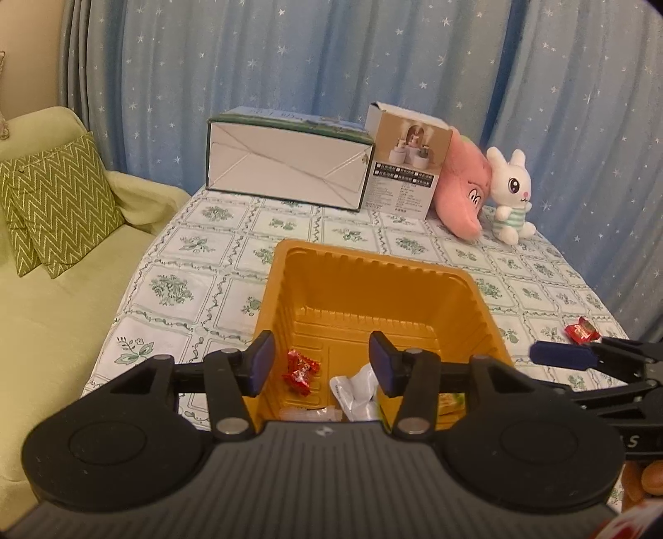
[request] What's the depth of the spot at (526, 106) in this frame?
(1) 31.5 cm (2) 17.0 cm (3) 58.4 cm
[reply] 3
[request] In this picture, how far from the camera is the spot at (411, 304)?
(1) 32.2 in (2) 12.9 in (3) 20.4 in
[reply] 2
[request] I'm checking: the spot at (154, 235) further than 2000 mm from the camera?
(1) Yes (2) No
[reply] 2
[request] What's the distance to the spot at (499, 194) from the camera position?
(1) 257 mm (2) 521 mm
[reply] 2
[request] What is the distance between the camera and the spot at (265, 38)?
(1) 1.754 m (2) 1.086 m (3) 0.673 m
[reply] 3
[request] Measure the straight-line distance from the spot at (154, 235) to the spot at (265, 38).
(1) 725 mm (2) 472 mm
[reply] 1
